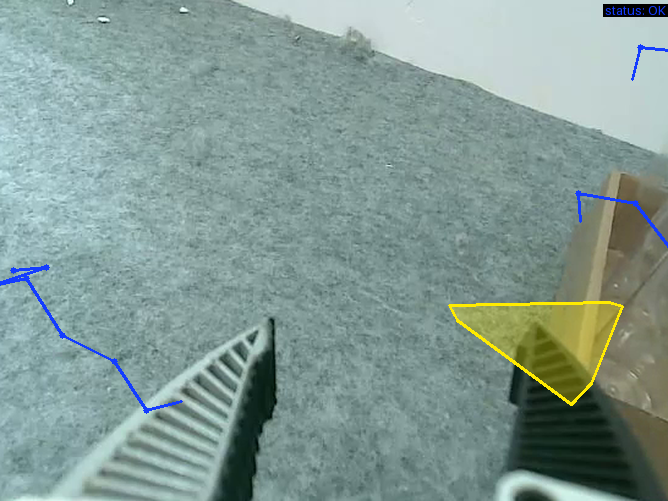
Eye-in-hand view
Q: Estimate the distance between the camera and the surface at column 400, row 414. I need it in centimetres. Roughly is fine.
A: 27 cm
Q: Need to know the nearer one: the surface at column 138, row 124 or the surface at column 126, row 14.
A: The surface at column 138, row 124
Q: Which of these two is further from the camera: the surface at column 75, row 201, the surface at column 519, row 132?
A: The surface at column 519, row 132
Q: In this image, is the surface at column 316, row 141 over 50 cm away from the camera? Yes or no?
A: No
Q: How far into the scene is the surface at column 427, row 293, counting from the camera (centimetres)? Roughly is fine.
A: 33 cm
